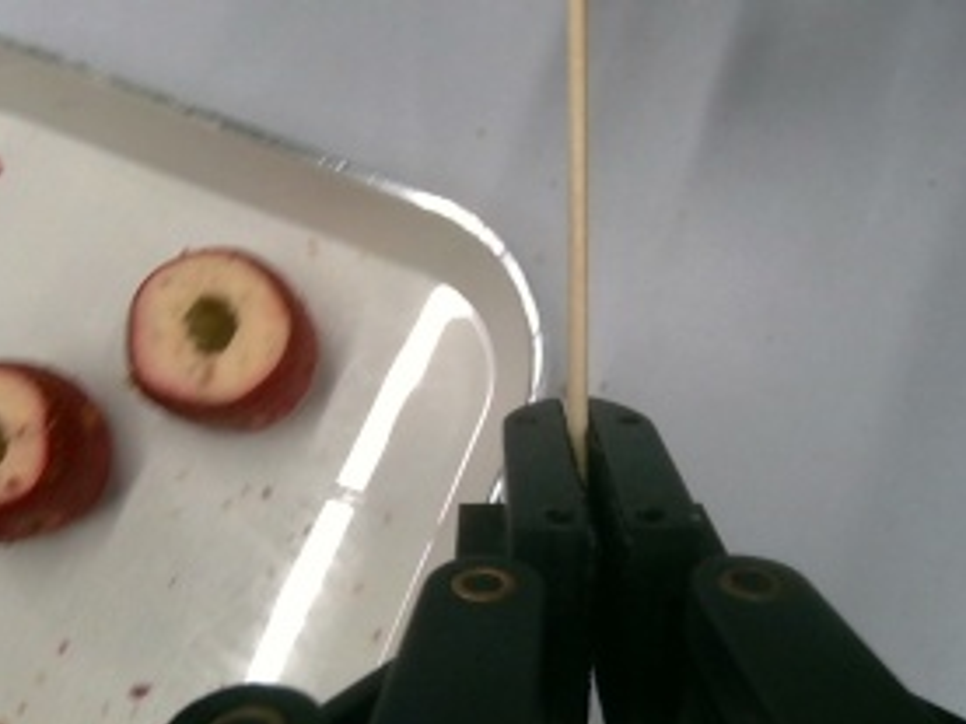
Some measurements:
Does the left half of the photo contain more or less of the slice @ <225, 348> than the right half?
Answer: more
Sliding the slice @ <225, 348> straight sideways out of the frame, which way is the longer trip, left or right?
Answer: right
